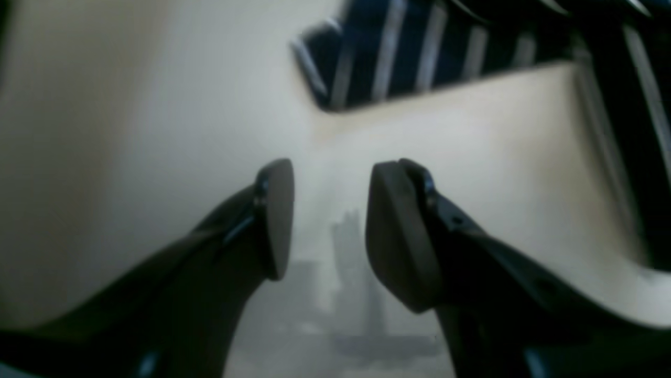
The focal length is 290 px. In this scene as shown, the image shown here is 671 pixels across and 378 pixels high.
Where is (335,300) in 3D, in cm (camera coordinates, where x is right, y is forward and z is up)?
(-0.4, 19.7, -7.5)

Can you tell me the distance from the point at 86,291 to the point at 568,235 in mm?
363

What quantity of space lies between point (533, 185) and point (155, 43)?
0.294 meters

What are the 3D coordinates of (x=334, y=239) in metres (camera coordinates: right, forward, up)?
(-0.004, 0.196, -0.032)

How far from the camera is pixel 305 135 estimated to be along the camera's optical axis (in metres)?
0.199

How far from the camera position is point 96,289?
0.238 metres

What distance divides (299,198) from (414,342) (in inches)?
4.82

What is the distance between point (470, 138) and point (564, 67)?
0.212 feet

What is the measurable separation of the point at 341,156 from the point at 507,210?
108 millimetres

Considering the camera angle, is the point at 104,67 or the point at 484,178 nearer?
the point at 484,178

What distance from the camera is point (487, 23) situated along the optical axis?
17.1cm

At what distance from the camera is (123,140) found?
234 millimetres

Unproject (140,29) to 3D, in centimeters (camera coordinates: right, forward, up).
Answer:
(-16.5, 23.1, 13.4)

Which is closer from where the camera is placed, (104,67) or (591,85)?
(591,85)

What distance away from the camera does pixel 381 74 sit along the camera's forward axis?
7.33 inches

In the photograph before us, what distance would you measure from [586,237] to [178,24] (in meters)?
0.318

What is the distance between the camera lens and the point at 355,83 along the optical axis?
0.190 m

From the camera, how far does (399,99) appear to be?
185mm

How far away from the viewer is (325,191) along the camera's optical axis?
0.646ft

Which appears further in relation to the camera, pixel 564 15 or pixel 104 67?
pixel 104 67

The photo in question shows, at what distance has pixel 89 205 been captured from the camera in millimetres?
242
